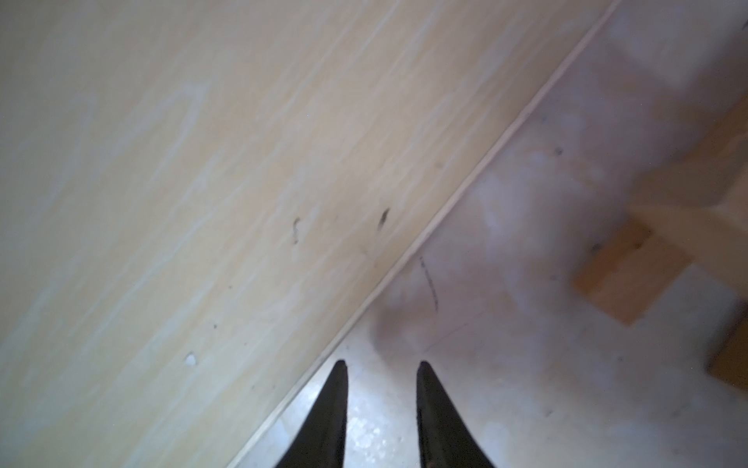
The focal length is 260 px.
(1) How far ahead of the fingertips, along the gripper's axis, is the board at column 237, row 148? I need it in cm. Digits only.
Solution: 3.8
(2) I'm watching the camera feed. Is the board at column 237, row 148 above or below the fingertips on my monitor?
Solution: above
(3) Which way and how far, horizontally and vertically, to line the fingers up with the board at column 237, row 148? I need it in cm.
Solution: left by 5.3, up by 6.9
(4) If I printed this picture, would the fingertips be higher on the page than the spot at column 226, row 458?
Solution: yes
